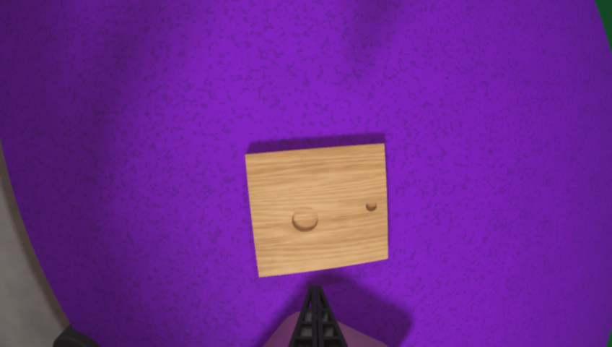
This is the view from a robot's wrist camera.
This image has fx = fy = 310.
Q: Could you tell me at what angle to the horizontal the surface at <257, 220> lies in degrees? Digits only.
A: 0
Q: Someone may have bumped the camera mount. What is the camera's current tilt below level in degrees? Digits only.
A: 80
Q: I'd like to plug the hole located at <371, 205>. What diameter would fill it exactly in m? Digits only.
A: 0.013
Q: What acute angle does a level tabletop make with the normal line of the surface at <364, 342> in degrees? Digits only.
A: 0
